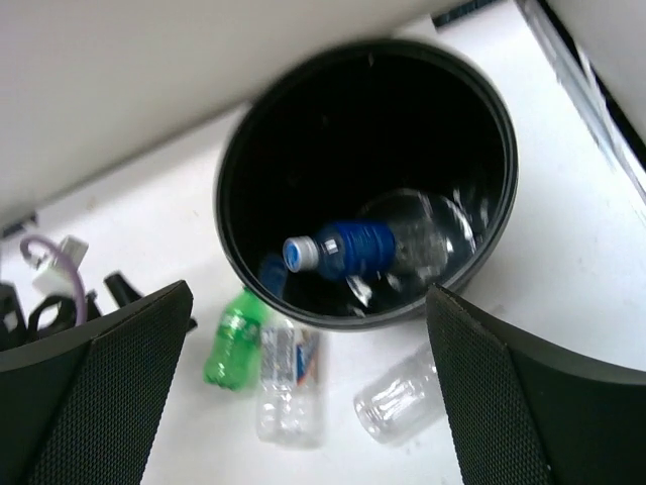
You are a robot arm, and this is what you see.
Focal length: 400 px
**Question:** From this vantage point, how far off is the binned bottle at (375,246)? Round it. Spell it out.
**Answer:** forty centimetres

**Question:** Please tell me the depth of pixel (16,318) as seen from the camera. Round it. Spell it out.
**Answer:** thirty-four centimetres

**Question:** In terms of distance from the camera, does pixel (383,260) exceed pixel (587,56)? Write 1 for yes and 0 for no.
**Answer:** 0

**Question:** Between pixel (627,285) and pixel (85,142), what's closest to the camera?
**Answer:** pixel (627,285)

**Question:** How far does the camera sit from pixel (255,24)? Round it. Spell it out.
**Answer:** fifty-eight centimetres

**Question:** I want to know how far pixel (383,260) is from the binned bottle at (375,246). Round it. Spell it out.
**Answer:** two centimetres

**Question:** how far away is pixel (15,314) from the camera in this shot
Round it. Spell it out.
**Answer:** thirty-four centimetres

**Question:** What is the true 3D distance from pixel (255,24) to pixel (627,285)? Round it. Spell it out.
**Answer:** fifty-nine centimetres

